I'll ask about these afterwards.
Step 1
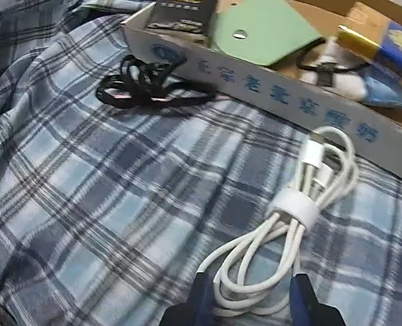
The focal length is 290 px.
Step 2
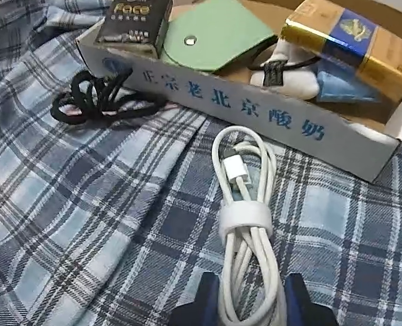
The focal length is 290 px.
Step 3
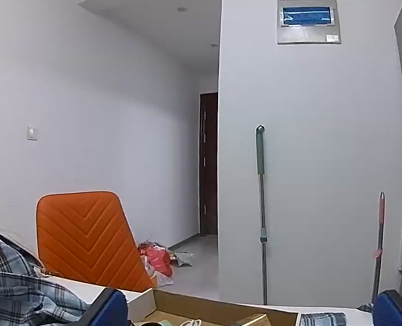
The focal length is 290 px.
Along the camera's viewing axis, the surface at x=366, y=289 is 117.1 centimetres out.
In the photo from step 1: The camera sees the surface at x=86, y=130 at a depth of 20.5 centimetres.
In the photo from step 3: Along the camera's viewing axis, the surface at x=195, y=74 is 438.4 centimetres out.
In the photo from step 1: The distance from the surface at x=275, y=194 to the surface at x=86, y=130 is 14.1 centimetres.
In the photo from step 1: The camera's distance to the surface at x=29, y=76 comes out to 22.8 centimetres.
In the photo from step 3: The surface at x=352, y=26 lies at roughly 126.2 centimetres from the camera.
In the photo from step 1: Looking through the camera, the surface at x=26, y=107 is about 21.7 centimetres away.
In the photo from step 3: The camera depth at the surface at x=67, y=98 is 210.8 centimetres.
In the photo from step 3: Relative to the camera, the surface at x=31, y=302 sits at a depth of 36.0 centimetres.
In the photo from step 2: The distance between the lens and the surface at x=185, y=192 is 15.9 centimetres.
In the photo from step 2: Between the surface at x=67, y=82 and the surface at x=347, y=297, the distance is 27.9 centimetres.
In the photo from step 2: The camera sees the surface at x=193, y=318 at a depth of 8.3 centimetres.
